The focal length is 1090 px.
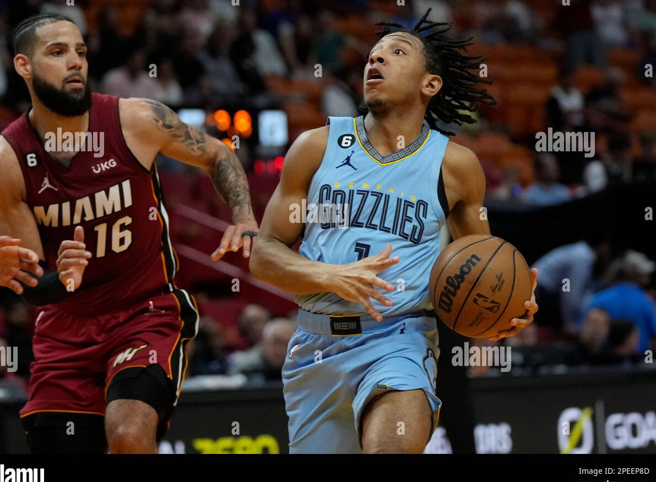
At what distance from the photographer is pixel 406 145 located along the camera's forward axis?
4.98 meters

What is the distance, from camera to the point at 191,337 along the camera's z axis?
5.23 m

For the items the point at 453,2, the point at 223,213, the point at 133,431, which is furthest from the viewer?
the point at 453,2

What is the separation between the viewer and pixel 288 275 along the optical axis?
4640 mm

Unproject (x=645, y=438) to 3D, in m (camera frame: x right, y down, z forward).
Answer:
(2.46, 1.54, 8.51)

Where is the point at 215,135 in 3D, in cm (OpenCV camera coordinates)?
(-112, -105, 1087)

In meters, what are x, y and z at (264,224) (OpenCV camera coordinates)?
(-0.29, -0.08, 4.92)

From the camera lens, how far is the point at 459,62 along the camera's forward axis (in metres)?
5.33

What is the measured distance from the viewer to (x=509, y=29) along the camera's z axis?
1844 centimetres

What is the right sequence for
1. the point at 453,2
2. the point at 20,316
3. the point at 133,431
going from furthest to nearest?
the point at 453,2, the point at 20,316, the point at 133,431

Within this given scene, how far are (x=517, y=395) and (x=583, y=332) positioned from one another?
1.67 meters

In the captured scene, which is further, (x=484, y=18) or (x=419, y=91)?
(x=484, y=18)

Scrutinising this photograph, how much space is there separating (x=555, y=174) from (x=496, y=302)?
339 inches

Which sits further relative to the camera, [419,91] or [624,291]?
[624,291]

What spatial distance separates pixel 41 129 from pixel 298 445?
75.2 inches

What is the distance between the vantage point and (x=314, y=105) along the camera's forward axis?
1440 cm

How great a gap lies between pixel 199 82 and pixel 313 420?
843 cm

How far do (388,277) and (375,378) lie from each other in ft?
1.53

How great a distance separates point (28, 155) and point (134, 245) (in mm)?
640

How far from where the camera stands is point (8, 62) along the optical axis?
1142cm

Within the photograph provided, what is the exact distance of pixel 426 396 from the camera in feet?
14.7

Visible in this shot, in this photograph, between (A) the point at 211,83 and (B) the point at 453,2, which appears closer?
(A) the point at 211,83

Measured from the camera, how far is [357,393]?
4650 millimetres
